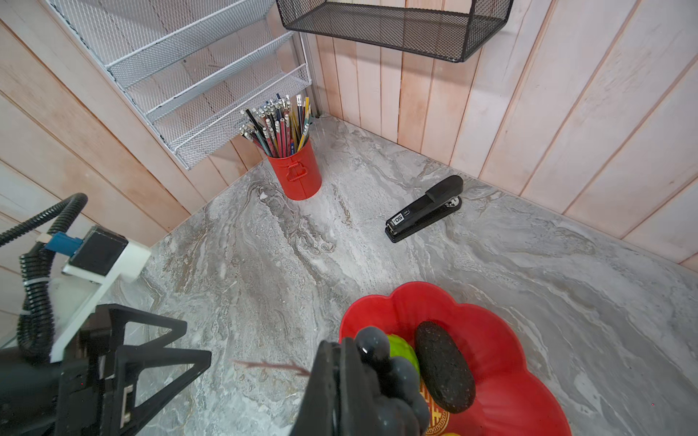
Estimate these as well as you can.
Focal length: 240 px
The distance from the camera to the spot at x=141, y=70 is 0.419 meters.
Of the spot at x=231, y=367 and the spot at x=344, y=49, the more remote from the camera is the spot at x=344, y=49.
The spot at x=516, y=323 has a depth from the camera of 0.334 meters.
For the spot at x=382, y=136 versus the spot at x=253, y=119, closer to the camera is the spot at x=253, y=119.
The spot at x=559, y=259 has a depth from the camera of 0.369 meters.
